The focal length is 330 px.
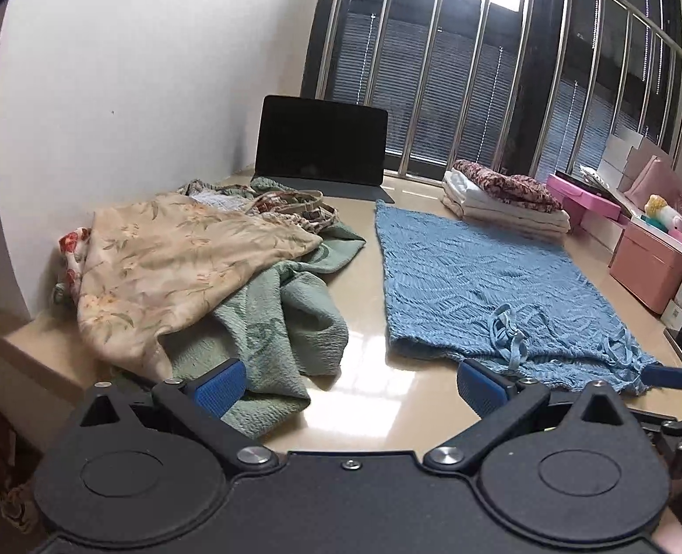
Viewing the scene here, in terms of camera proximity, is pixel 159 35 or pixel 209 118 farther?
pixel 209 118

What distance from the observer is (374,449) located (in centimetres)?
17.9

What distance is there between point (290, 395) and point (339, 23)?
960 millimetres

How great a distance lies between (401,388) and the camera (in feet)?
0.748

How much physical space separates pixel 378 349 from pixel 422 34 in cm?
85.6

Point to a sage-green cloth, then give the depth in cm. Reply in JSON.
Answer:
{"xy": [277, 326], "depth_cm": 21.9}

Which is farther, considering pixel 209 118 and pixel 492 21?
pixel 492 21

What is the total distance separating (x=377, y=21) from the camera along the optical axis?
2.296ft

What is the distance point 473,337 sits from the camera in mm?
284

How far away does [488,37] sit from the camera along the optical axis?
678 millimetres

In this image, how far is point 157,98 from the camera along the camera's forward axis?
1.077ft

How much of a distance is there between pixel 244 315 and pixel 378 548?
0.662ft

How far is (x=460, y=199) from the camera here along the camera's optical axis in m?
0.598

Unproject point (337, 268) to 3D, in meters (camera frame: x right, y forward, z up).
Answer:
(-0.003, 0.351, 0.009)

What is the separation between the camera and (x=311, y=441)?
179 mm

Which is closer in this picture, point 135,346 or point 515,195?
point 135,346

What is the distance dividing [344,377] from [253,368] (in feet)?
0.226

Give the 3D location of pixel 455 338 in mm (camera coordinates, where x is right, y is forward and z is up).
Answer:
(101, 275, -54)
